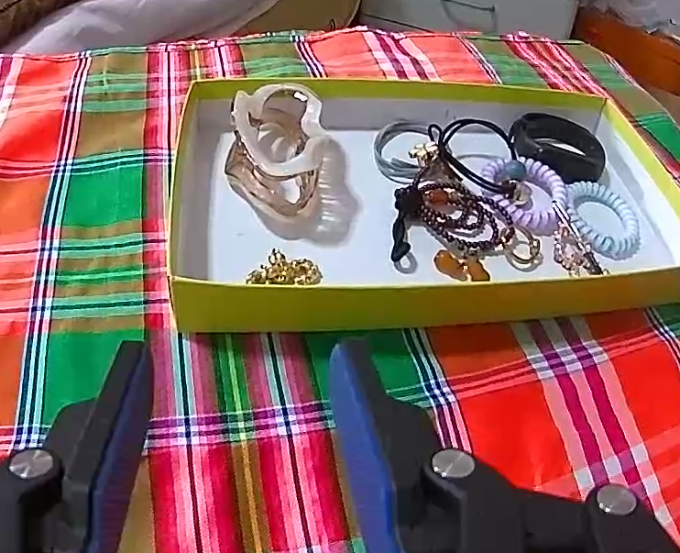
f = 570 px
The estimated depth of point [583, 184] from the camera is 31 centimeters.
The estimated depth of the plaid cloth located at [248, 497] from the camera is 19 centimeters.
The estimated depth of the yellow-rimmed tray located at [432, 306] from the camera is 23 centimeters.
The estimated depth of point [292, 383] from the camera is 22 centimeters.
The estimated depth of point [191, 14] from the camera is 58 centimeters.
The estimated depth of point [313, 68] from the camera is 36 centimeters.
